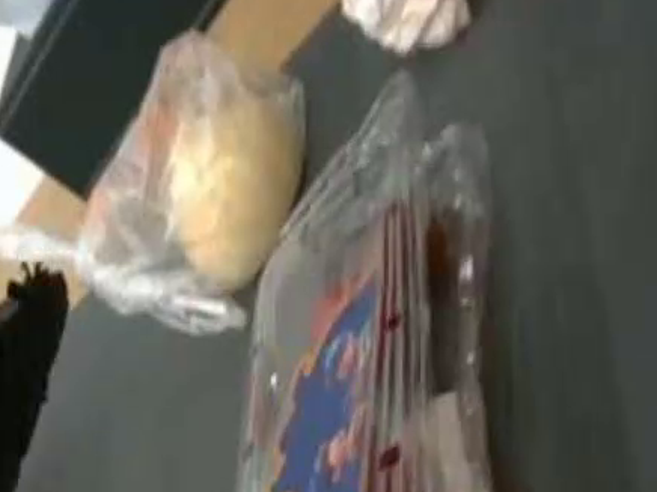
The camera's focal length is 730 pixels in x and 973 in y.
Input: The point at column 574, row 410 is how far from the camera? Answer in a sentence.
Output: Measured from the camera, the point at column 574, row 410 is 21.5 cm away.
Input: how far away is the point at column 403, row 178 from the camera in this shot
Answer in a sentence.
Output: The point at column 403, row 178 is at a depth of 27.7 cm.
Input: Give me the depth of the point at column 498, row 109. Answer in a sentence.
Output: The point at column 498, row 109 has a depth from the camera of 28.6 cm.
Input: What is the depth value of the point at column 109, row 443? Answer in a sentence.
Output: The point at column 109, row 443 is at a depth of 42.0 cm.
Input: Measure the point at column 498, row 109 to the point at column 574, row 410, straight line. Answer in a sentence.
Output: The Euclidean distance from the point at column 498, row 109 to the point at column 574, row 410 measures 10.4 cm.
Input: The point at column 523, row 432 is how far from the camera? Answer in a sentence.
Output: The distance from the camera to the point at column 523, row 432 comes out to 22.5 cm.
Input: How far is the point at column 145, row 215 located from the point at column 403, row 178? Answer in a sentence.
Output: Between the point at column 145, row 215 and the point at column 403, row 178, the distance is 13.9 cm.
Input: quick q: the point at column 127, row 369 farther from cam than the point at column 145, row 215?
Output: Yep
